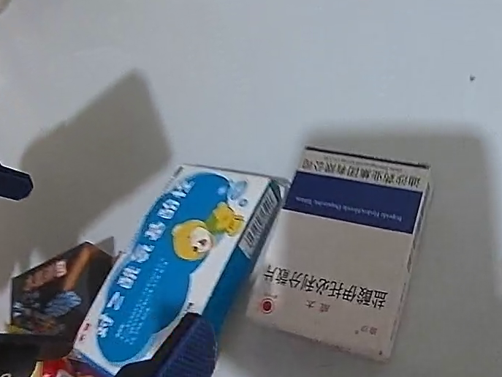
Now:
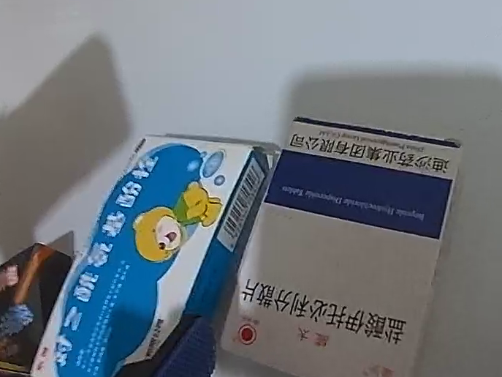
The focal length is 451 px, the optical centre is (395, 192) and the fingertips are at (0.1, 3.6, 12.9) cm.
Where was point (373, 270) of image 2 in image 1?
[363, 256]
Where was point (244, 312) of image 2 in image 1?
[265, 290]
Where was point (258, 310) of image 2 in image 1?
[276, 287]
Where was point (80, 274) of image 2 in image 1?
[123, 267]
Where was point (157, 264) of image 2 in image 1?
[190, 262]
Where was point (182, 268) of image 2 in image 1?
[210, 266]
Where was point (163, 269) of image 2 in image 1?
[195, 265]
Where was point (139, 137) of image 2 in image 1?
[176, 164]
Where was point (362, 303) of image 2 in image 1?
[354, 280]
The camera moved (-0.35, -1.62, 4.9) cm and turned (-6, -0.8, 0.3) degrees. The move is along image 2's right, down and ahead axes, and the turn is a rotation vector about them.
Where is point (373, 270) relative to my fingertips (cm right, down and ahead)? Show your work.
Match in image 1: (363, 256)
Lens distortion: small
Without the rotation = (363, 256) rotated by (6, 0.8, -0.3) degrees = (370, 208)
Disparity in y = 208 - 270 = -62 px
Pixels from centre = 208 - 192 = 16 px
Depth = (focal length * move down - pixels from centre * move ahead) / disparity = (451 * (-1.62) - 16 * 4.9) / (-62) = (-730.62 - 78.4) / (-62) = -809.02 / (-62) = 13.0 cm
Right of the camera = (x - centre x) * depth / focal length = (373 - 395) * 13.0 / 451 = -0.6 cm
Down from the camera = (y - centre y) * depth / focal length = (270 - 192) * 13.0 / 451 = 2.2 cm
From the fingertips = (right, down, depth) - fingertips = (-0.6, 2.2, 13.0) - (0.1, 3.6, 12.9) = (-0.7, -1.4, 0.1) cm
Is that point where the fingertips would close? maybe
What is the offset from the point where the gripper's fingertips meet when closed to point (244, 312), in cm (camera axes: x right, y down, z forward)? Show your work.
Match in image 1: (265, 290)
Lens distortion: large, but it has little effect on this depth
Without the rotation = (265, 290) rotated by (6, 0.8, -0.3) degrees = (274, 242)
Disparity in y = 242 - 312 = -70 px
Pixels from centre = 242 - 192 = 50 px
Depth = (focal length * move down - pixels from centre * move ahead) / disparity = (451 * (-1.62) - 50 * 4.9) / (-70) = (-730.62 - 245) / (-70) = -975.62 / (-70) = 13.9 cm
Right of the camera: about -5.0 cm
Down from the camera: about 4.0 cm
From the fingertips = (right, down, depth) - fingertips = (-5.0, 4.0, 13.9) - (0.1, 3.6, 12.9) = (-5.1, 0.4, 1.0) cm
Is that point where the fingertips would close? no
